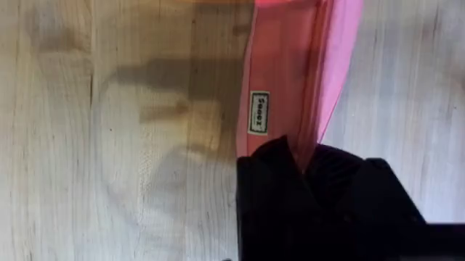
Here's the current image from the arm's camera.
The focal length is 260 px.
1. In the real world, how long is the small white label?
Physically, the small white label is about 3.4 cm in length.
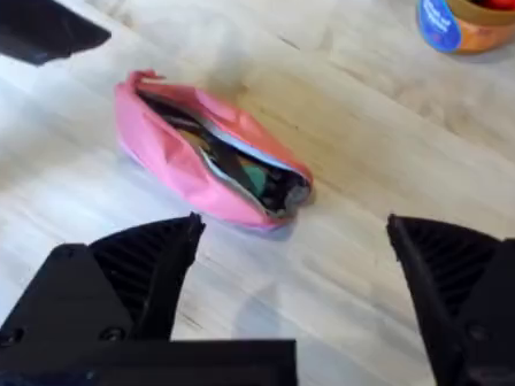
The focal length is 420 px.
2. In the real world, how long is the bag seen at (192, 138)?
Physically, the bag seen at (192, 138) is about 22.1 cm in length.
